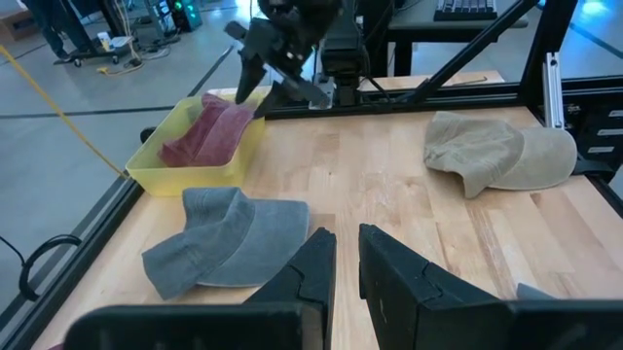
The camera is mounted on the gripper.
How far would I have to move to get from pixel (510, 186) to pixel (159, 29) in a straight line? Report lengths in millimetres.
5117 millimeters
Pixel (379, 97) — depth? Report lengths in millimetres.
693 millimeters
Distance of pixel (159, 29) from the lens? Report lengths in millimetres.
4409 millimeters
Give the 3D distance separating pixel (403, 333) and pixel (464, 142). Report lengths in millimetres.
499 millimeters
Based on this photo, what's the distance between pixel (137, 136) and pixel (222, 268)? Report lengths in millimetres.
2571 millimeters
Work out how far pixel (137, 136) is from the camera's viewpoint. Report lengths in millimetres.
2543 millimeters
